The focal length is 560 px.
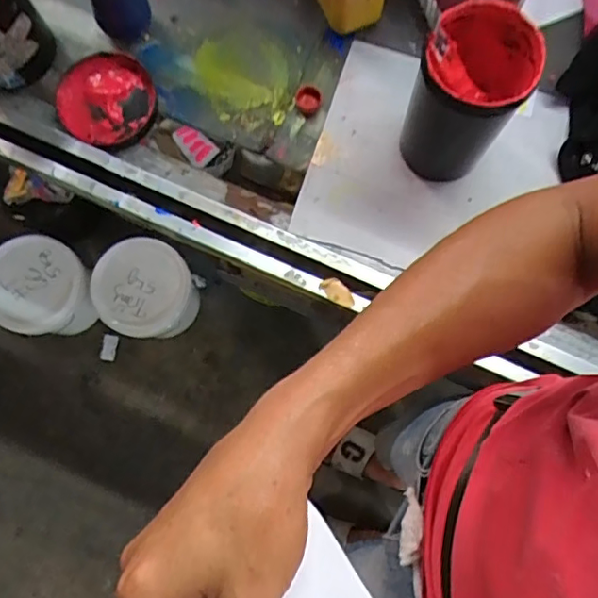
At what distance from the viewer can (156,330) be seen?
3.923ft

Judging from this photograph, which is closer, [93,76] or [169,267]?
[93,76]

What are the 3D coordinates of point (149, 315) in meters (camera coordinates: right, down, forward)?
(-0.315, 0.035, 1.182)

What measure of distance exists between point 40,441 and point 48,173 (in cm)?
91.5

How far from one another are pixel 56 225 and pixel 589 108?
3.358 ft

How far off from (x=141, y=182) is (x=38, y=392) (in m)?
0.921

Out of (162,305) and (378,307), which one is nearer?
(378,307)

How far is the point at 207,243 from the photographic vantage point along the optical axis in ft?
1.934

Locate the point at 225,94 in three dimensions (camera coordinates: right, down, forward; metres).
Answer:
(-0.083, -0.232, 0.638)

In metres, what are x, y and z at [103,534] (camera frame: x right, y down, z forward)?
(-0.447, 0.538, 1.284)

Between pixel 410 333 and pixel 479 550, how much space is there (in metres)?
0.180

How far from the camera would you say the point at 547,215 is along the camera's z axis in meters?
0.332

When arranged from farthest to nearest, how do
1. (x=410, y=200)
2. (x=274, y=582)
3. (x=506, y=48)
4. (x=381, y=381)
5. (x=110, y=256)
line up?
(x=110, y=256) > (x=410, y=200) > (x=506, y=48) > (x=381, y=381) > (x=274, y=582)

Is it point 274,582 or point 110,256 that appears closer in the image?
point 274,582

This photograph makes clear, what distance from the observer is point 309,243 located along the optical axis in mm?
584

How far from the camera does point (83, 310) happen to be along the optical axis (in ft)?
3.941

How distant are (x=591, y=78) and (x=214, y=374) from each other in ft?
3.338

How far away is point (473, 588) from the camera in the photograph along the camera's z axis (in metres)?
0.371

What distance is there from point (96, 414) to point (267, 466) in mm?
1192

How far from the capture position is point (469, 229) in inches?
13.40

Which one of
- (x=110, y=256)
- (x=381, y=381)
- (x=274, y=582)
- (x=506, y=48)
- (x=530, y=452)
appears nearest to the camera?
(x=274, y=582)

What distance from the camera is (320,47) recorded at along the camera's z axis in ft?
2.034

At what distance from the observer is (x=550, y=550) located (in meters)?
0.325
